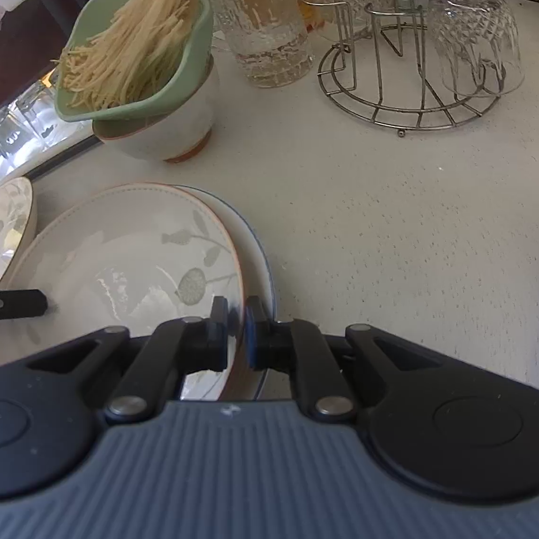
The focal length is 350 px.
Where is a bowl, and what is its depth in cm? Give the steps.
Location: (172, 137)
Endpoints: (120, 151), (218, 97)
Size in the image = √((218 - 120)² + (151 - 97)²) = 112 px
True size ≈ 9.0 cm
Depth = focal length · true size / size in the image = 350 · 9.0 / 112 = 28.1 cm
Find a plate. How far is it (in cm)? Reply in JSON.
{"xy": [138, 257], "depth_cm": 20.9}
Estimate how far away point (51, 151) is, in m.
0.399
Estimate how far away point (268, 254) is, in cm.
22.1
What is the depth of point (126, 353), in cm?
8.4
